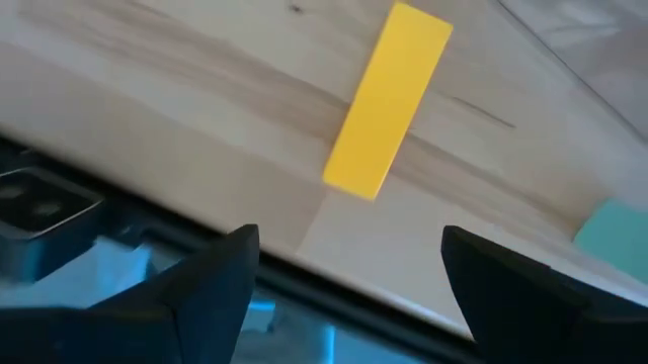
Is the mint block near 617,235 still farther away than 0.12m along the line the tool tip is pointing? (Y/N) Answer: N
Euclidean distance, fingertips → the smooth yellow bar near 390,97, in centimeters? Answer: 7.6cm
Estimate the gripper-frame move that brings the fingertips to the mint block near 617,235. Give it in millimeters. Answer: right by 152mm, down by 36mm, forward by 60mm
